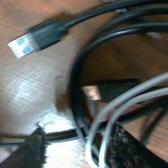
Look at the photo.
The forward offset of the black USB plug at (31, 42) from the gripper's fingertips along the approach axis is 38 millimetres.
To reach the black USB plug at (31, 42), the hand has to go left.
